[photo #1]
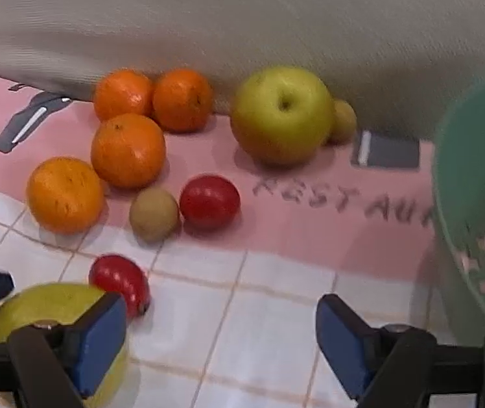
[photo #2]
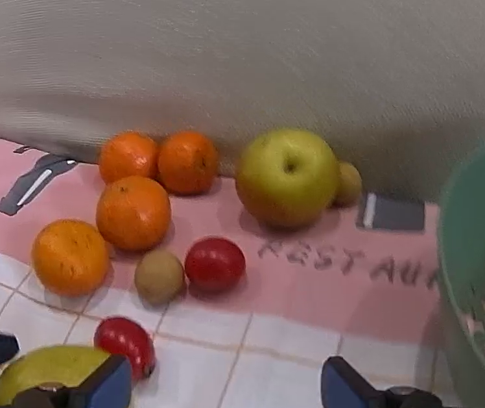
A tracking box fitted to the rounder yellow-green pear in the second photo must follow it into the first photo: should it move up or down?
Up.
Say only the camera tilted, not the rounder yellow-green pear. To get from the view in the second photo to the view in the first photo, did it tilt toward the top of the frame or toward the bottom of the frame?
Toward the bottom of the frame.
